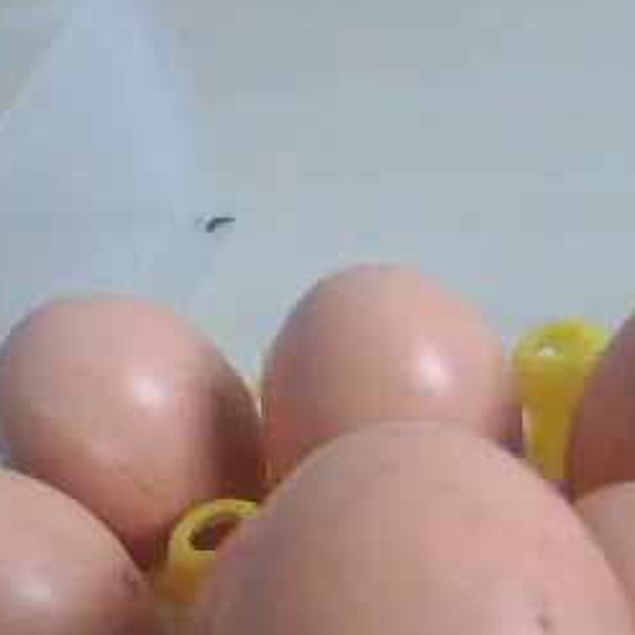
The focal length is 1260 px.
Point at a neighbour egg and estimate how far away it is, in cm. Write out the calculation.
Location: (377, 346)
Opposite edges: (264, 377), (503, 348)
Size in the image = √((503 - 264)² + (377 - 348)²) = 241 px
True size ≈ 3.8 cm
Depth = focal length · true size / size in the image = 1260 · 3.8 / 241 = 19.9 cm
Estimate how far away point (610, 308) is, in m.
0.289
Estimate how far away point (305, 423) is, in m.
0.193
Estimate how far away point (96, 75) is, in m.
0.300
